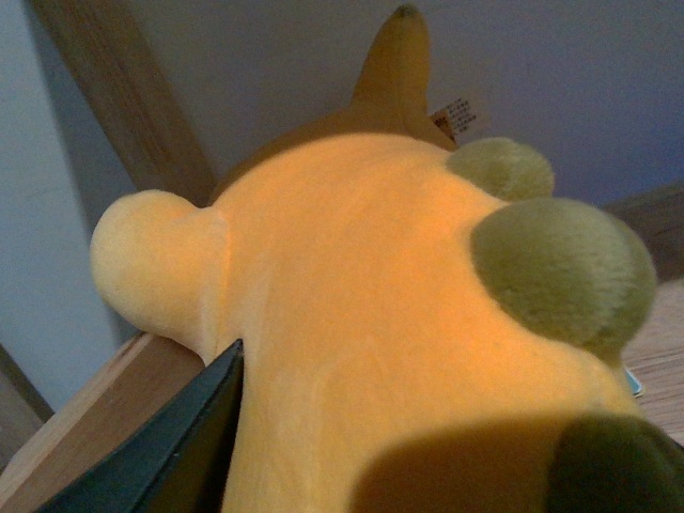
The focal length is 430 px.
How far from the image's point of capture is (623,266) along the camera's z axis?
5.6 cm

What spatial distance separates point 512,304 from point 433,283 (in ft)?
0.038

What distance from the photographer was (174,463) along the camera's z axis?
0.063m

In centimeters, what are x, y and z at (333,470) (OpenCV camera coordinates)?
(-0.1, 3.1, 6.2)

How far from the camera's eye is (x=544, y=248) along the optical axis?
5.8 centimetres

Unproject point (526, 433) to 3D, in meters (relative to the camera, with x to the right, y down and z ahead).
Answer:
(0.025, 0.023, 0.057)

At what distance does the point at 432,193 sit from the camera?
76mm

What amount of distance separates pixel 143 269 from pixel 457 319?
0.341 feet

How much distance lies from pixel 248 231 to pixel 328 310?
50 millimetres

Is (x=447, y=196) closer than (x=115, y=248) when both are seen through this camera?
Yes

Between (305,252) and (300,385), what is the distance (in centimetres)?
2.8

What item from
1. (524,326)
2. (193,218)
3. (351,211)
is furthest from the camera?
(193,218)

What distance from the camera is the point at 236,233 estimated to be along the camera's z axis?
11.9cm

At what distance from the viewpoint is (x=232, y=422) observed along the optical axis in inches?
3.10

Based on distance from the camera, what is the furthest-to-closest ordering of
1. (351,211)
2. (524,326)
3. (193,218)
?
(193,218), (351,211), (524,326)

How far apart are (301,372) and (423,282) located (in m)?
0.026

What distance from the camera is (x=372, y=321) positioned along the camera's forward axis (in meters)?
0.066

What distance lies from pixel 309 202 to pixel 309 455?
57mm

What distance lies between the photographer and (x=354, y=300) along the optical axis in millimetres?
70

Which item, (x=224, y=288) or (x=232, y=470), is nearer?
(x=232, y=470)

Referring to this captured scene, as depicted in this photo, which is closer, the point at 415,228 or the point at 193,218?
the point at 415,228

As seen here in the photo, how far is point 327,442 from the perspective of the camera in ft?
0.211

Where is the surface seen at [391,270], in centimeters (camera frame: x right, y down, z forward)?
(0.8, 0.2, 6.9)
